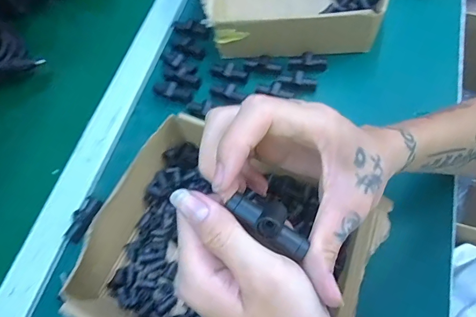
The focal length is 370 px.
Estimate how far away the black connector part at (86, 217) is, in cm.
40.0
